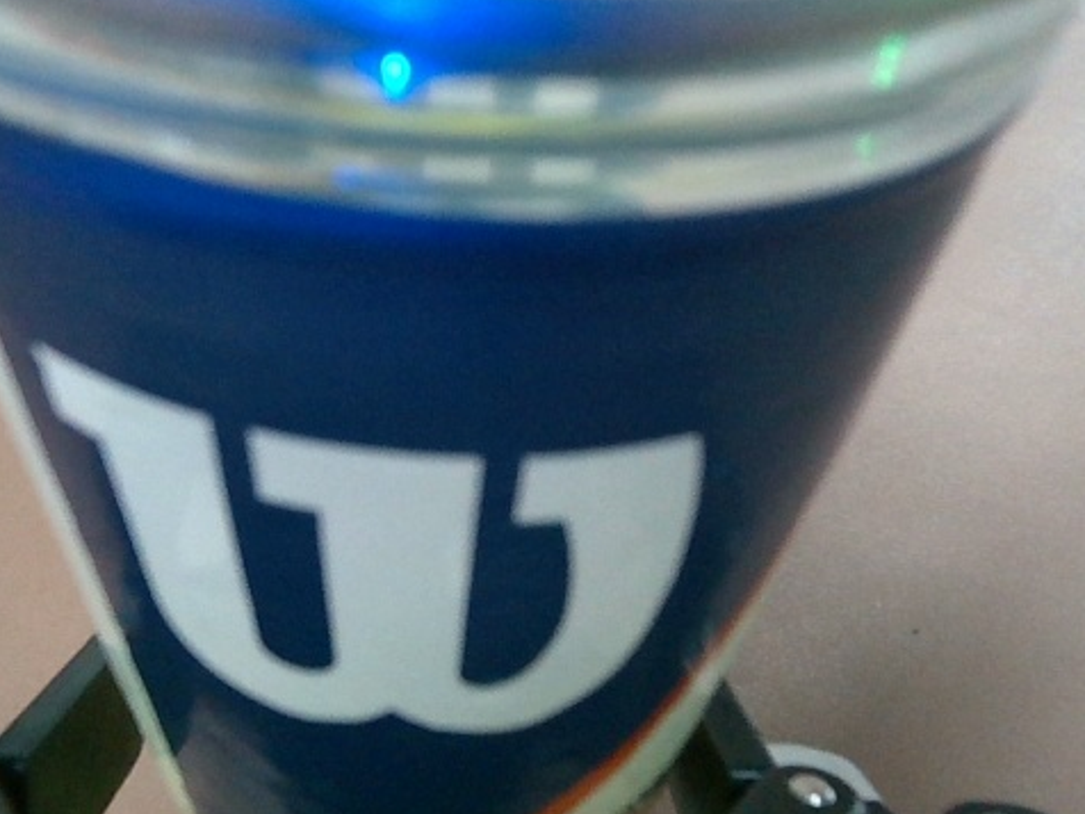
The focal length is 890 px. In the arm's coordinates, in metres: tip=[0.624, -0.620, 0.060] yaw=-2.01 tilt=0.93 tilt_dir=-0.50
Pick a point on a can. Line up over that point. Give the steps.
Can: pixel (404, 349)
Where the gripper would land: (403, 692)
Error right in the image ≈ -0.003 m
Error up in the image ≈ 0.030 m
Image right, in the arm's axes = (cos(yaw), sin(yaw)) = (cos(-2.01), sin(-2.01)) = (-0.425, -0.905)
Image up, in the arm's axes = (-sin(yaw), cos(yaw)) = (0.905, -0.425)
Move = error right × image right + error up × image up = -0.003 × (-0.425, -0.905) + 0.030 × (0.905, -0.425) = (0.028, -0.010) m
New position = tip + move = (0.624, -0.620) + (0.028, -0.010) = (0.652, -0.630) m
Distance to move = √(0.028² + (-0.010)²) = 0.030 m
Lined up before the move (within 0.02 m)? 0.030 ≥ 0.02, so no
